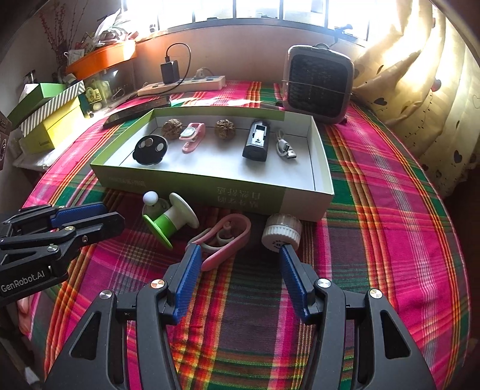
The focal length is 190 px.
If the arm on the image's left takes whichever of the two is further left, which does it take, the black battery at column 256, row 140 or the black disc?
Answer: the black disc
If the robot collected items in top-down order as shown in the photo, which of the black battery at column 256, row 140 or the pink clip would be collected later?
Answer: the pink clip
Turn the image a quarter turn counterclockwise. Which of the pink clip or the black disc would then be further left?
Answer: the black disc
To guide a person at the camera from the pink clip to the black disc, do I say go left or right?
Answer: left
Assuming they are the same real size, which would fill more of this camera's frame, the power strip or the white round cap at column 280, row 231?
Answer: the white round cap
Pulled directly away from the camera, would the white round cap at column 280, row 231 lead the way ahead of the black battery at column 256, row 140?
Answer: no
